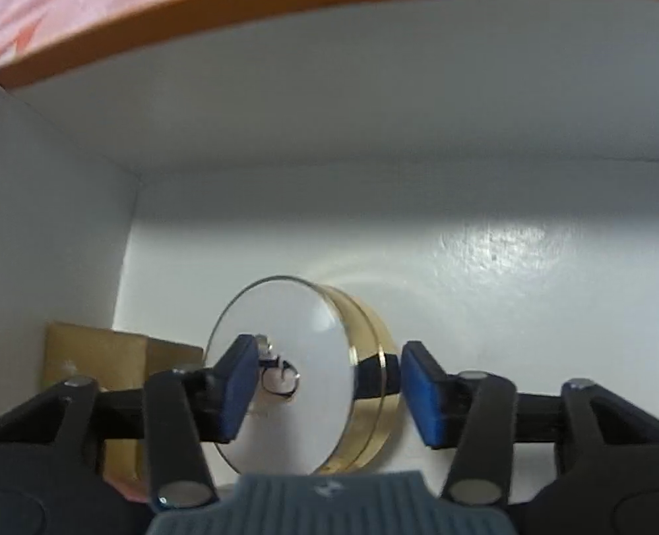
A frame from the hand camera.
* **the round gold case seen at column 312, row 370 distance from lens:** 14.0 cm
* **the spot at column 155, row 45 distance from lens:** 13.5 cm
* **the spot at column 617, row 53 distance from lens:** 11.3 cm
